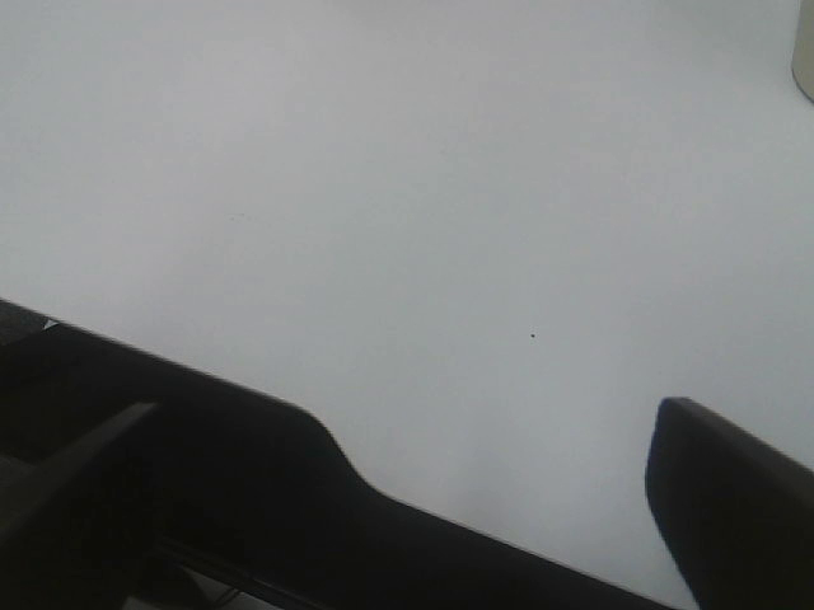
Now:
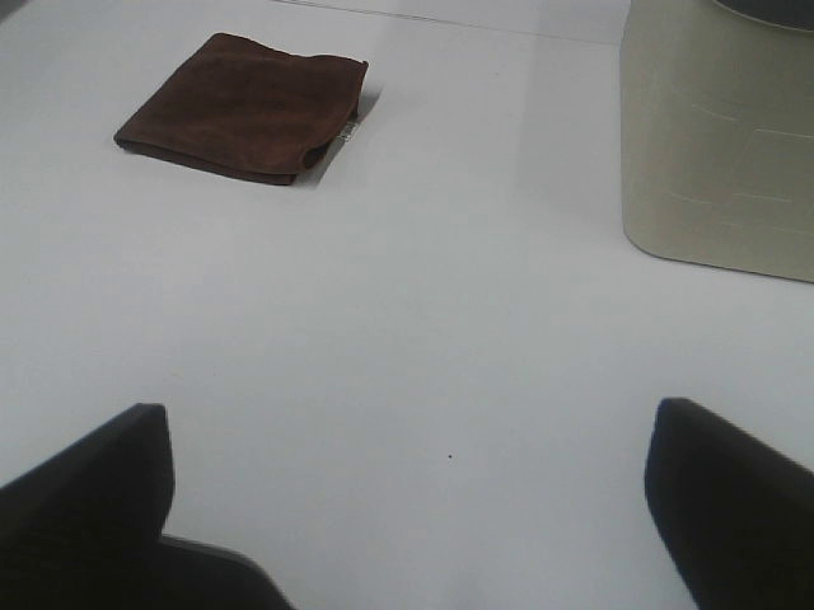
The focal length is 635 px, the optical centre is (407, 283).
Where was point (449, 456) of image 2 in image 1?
[536, 337]
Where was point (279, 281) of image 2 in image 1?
[361, 109]
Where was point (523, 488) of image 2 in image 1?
[615, 382]
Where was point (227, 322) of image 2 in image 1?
[300, 155]
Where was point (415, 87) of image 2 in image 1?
out of view
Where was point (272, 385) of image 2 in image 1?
[347, 235]
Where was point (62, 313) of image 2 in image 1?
[126, 128]
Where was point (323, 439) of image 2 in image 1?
[398, 301]
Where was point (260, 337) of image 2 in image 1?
[336, 177]
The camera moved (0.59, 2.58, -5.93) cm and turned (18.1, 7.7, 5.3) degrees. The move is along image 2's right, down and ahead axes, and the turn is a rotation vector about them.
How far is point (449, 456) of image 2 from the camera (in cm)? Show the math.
In image 1: (536, 337)
Lens distortion: small
With the camera's turn undone = (536, 337) rotated by (-18.1, -7.7, -5.3) degrees = (469, 539)
Shift in y = 539 - 456 = 83 px
Pixels from centre = 539 - 283 = 256 px
Depth = (focal length · move down - pixels from centre · move ahead) / shift = (635 · 2.58 - 256 · (-5.93)) / 83 = (1638.3 - (-1518.08)) / 83 = 3156.38 / 83 = 38.0 cm
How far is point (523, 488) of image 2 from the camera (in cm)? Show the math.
In image 1: (615, 382)
Lens distortion: small
With the camera's turn undone = (615, 382) rotated by (-18.1, -7.7, -5.3) degrees = (558, 580)
Shift in y = 580 - 488 = 92 px
Pixels from centre = 580 - 283 = 297 px
Depth = (focal length · move down - pixels from centre · move ahead) / shift = (635 · 2.58 - 297 · (-5.93)) / 92 = (1638.3 - (-1761.21)) / 92 = 3399.51 / 92 = 37.0 cm
